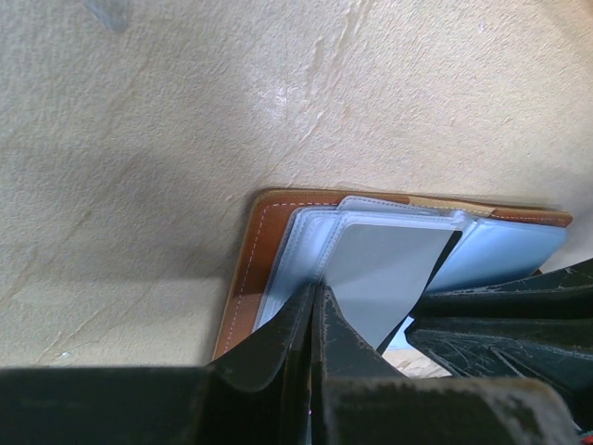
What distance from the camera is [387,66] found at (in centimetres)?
10.3

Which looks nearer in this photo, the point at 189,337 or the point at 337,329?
the point at 337,329

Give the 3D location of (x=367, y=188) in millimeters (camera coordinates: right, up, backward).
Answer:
(24, 11, -134)

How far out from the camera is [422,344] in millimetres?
173

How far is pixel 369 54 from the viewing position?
3.92 inches

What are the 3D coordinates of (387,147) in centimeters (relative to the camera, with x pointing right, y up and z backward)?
(2.9, 2.3, -12.3)

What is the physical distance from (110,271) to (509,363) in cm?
15.7

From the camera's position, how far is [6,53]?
0.079 meters

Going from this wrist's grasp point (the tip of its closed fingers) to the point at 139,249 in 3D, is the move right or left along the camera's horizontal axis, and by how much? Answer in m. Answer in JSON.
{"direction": "left", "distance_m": 0.052}

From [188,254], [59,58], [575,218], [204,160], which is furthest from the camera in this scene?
[575,218]

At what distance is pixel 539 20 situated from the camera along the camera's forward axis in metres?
0.107

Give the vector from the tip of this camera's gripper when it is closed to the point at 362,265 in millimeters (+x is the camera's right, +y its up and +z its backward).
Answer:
(19, 9, -2)

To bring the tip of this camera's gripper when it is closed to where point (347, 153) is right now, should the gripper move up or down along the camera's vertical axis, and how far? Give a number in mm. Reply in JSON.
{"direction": "up", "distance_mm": 46}

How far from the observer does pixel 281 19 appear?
8.8 centimetres

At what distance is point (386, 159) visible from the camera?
12.7 centimetres

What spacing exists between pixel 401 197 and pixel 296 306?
56 mm

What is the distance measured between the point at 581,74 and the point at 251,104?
114 mm

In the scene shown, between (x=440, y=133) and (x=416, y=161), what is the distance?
0.012 m

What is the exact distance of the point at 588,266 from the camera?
164mm

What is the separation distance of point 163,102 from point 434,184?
0.096 meters

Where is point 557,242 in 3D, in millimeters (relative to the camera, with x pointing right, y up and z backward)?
(129, -10, -184)

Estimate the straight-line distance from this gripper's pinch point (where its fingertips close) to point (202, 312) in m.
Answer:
0.042

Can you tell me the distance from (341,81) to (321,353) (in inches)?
2.65

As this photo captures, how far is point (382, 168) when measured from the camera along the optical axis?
0.129 metres

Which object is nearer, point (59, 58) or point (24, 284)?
point (59, 58)

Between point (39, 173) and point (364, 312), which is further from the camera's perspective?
point (364, 312)

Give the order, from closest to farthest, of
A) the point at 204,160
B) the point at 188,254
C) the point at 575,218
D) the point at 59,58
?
1. the point at 59,58
2. the point at 204,160
3. the point at 188,254
4. the point at 575,218
